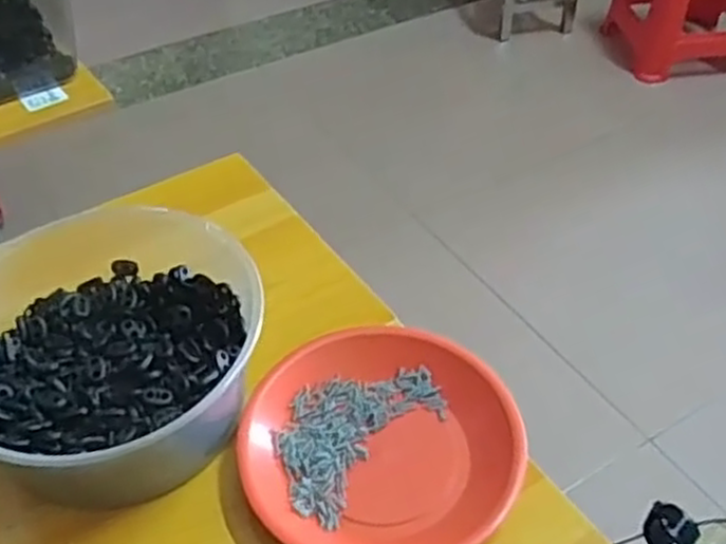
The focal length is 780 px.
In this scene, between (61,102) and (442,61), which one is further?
(442,61)

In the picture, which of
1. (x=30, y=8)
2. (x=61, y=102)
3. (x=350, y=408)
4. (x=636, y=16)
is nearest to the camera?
(x=350, y=408)

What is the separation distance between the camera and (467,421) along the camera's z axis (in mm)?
583

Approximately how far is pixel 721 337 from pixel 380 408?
1.073 m

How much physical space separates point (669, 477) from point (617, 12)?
1.334 m

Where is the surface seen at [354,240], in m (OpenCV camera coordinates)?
(-0.019, -0.071, 1.714)

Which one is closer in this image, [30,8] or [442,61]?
[30,8]

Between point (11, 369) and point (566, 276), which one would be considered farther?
point (566, 276)

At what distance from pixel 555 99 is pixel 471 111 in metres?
0.225

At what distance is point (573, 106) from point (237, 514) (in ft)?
5.870

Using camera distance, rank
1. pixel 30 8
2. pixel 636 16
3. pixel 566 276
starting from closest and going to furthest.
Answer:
pixel 30 8 → pixel 566 276 → pixel 636 16

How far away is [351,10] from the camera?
2291 mm

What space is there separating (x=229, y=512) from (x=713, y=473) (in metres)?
1.222

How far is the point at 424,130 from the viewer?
2.090 meters

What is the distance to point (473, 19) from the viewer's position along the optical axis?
7.492ft

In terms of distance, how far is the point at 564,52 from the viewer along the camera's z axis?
207.1 centimetres

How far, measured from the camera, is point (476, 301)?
1.496 meters

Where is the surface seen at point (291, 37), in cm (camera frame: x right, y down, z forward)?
(-20.2, -65.9, 215.5)

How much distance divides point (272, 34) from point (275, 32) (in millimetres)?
11

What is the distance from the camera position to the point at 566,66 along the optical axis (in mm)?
2076

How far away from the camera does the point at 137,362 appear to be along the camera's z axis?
1.855ft

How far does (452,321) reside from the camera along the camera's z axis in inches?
60.64

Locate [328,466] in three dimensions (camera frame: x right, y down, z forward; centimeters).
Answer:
(-2.5, 13.7, 56.0)
